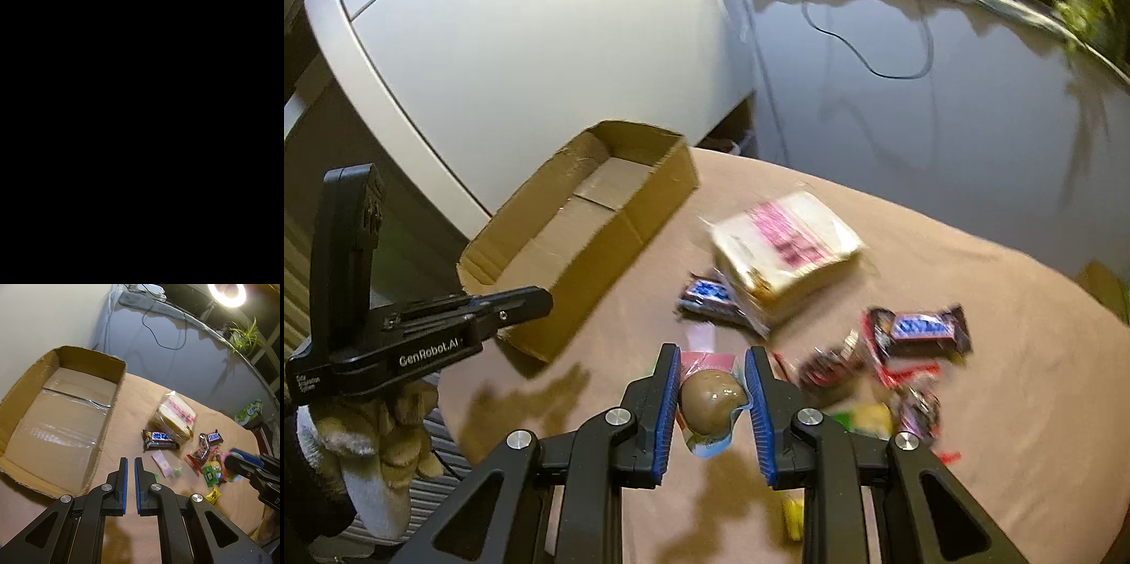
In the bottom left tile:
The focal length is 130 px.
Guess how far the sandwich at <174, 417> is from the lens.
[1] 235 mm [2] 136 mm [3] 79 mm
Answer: 1
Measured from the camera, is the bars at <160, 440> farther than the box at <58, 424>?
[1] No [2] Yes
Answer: 2
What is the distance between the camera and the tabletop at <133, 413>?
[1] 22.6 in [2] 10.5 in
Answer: 2
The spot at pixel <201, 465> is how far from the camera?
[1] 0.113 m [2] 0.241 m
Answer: 2
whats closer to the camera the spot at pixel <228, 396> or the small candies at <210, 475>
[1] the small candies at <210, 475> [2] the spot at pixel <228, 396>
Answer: 1
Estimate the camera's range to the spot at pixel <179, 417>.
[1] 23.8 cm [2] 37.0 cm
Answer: 1
